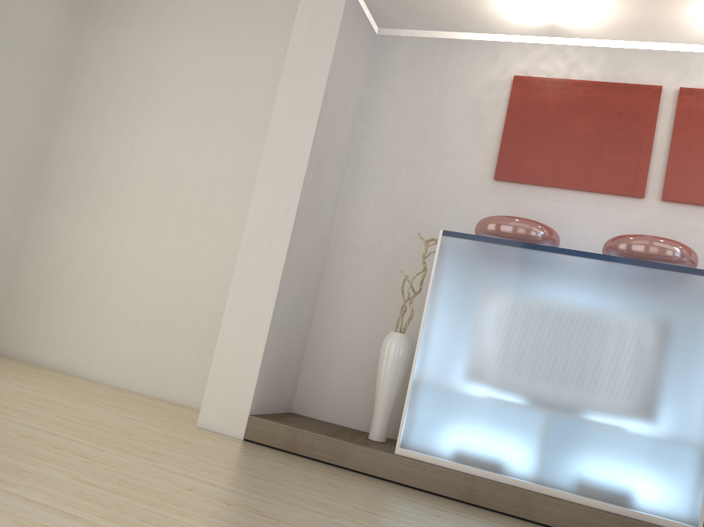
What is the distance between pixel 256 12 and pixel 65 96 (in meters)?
1.99

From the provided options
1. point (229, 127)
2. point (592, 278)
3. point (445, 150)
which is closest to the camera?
point (592, 278)

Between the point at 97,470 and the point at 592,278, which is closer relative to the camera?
the point at 97,470

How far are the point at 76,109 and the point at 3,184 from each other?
0.92 m

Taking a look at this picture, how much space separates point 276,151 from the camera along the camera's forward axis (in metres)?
4.70

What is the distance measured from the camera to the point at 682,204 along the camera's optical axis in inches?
178

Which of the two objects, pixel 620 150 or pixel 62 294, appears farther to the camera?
pixel 62 294

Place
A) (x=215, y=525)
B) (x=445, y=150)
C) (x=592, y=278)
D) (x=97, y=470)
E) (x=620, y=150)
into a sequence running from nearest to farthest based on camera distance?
1. (x=215, y=525)
2. (x=97, y=470)
3. (x=592, y=278)
4. (x=620, y=150)
5. (x=445, y=150)

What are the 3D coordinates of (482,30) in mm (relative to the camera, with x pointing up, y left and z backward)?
(1748, -978, -5109)

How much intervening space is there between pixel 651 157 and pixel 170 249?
3727 millimetres

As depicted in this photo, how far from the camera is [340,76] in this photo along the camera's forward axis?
4881 millimetres

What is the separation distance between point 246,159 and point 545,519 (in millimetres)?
3490

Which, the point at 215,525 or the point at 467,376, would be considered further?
the point at 467,376

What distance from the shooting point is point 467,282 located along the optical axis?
417cm

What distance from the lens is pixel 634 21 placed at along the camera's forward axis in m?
4.56

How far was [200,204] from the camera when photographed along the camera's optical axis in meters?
5.66

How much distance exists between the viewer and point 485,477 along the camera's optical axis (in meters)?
3.93

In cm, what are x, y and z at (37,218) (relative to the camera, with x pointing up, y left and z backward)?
(40, 283, -615)

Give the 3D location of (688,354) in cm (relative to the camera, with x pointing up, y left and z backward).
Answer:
(-49, -183, -373)

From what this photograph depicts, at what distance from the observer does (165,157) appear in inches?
230

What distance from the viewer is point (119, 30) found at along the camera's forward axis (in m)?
6.26

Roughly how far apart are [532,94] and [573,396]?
2230 millimetres

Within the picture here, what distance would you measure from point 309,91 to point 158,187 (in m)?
1.83
